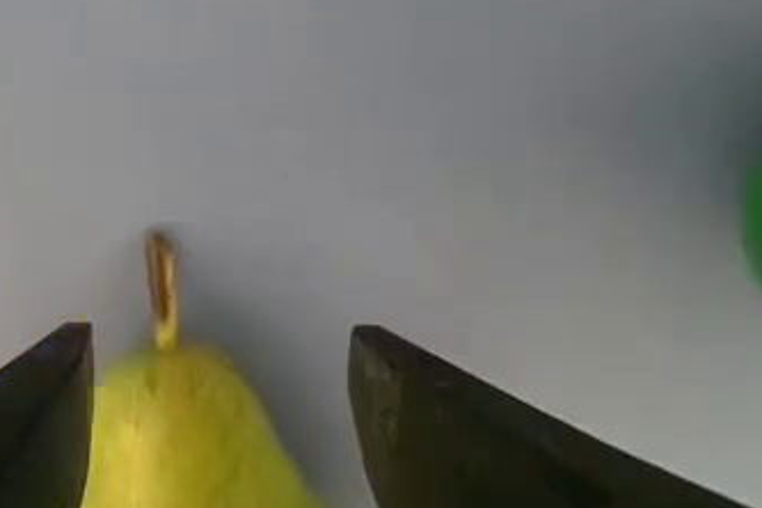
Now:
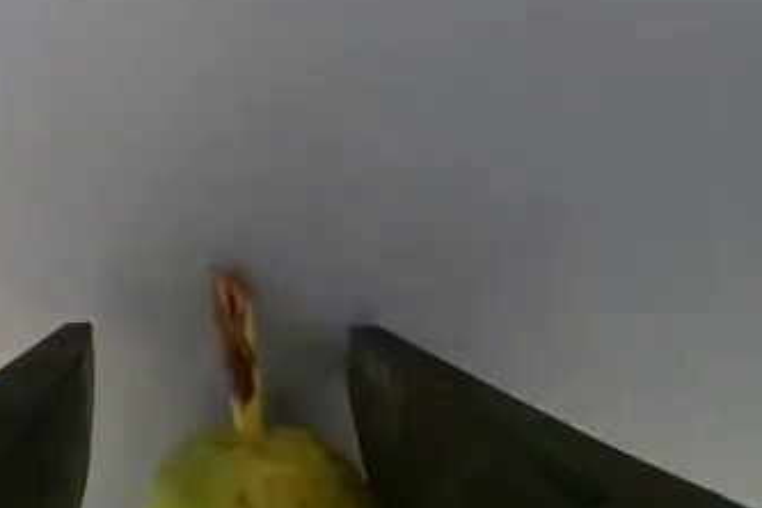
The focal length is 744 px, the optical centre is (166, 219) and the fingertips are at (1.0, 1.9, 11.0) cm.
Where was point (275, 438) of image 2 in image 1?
[188, 349]
